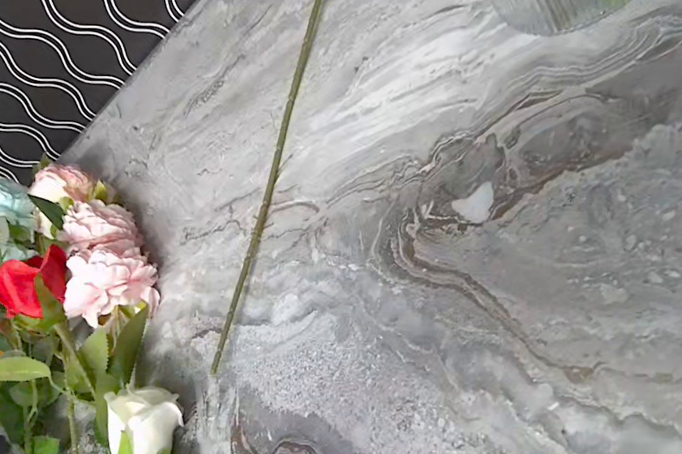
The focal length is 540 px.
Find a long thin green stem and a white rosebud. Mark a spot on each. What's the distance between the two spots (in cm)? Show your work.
Long thin green stem: pixel (255, 242), depth ≈ 37.1 cm
White rosebud: pixel (141, 411), depth ≈ 35.9 cm
Difference across the image ≈ 12.9 cm
Depth difference = 37.1 − 35.9 = 1.2 cm
Straight-line distance = √(difference across the image² + depth difference²) = √(12.9² + 1.2²) = 13.0 cm
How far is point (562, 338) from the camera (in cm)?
23.2
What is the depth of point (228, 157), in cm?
41.7
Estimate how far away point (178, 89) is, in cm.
48.4
